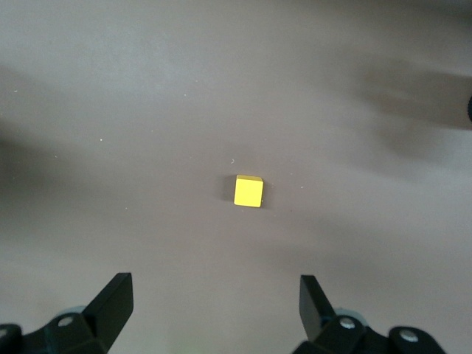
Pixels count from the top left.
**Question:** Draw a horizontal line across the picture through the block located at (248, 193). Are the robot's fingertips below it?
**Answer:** Yes

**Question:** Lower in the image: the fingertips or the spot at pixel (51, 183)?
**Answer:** The fingertips

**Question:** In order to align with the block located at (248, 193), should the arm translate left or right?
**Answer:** Right

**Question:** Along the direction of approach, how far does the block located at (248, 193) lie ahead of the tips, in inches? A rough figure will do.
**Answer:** 15 inches

